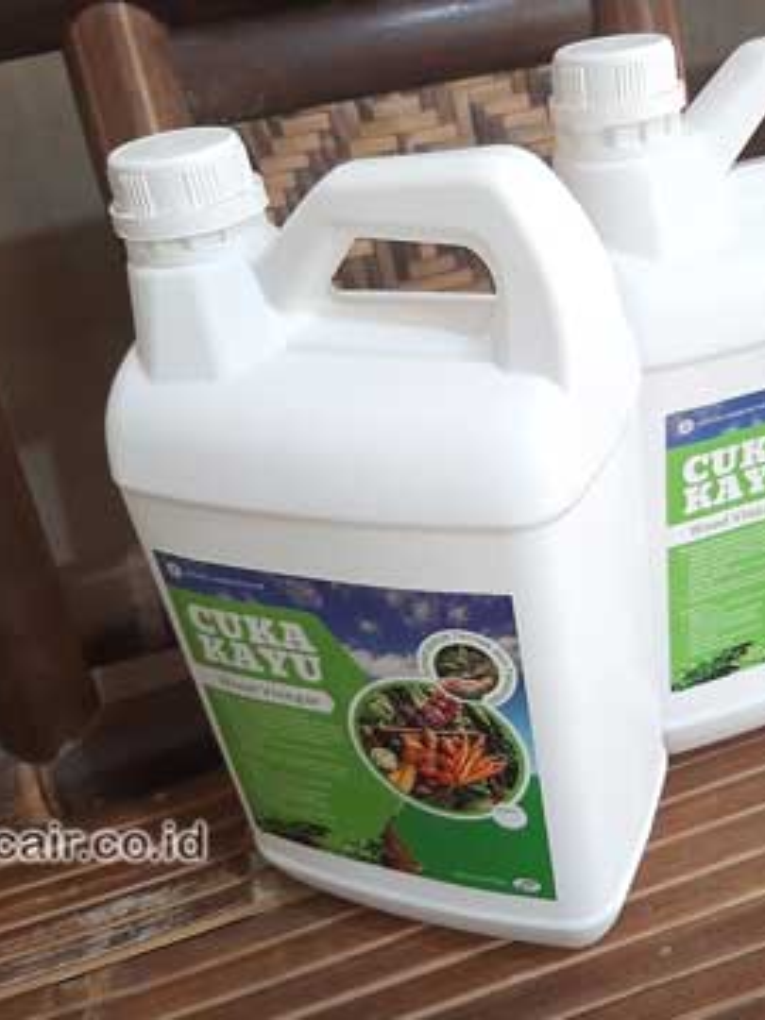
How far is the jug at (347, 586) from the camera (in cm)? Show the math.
Endpoints: (383, 156), (430, 924)
Real size ≈ 31.6 cm
Apparent size = √((430 - 383)² + (924 - 156)²) = 769 px
Focal length ≈ 1060 px
Depth = focal length · real size / apparent size = 1060 · 31.6 / 769 = 43.6 cm
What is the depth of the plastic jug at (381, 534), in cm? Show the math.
Endpoints: (391, 154), (391, 914)
Real size ≈ 31.2 cm
Apparent size = 914 - 154 = 760 px
Depth = focal length · real size / apparent size = 1060 · 31.2 / 760 = 43.5 cm
